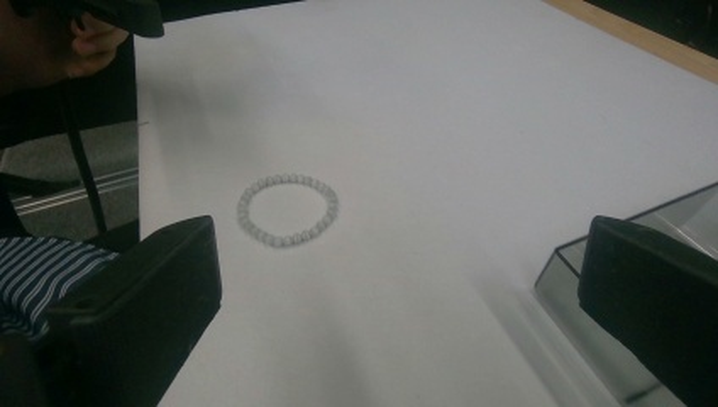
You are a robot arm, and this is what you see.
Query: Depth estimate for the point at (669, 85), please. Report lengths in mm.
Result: 342 mm.
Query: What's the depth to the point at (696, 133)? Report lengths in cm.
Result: 29.5 cm.
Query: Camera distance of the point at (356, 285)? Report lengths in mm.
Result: 210 mm.
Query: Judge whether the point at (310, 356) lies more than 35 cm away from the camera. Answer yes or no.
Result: No.
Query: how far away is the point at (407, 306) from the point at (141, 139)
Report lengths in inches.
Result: 10.0 in.
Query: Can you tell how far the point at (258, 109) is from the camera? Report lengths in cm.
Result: 32.9 cm.
